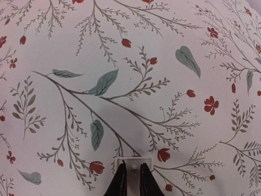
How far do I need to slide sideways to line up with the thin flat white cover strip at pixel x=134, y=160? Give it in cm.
Close to 0.1 cm right.

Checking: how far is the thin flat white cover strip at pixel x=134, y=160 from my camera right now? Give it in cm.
Approximately 9.9 cm.

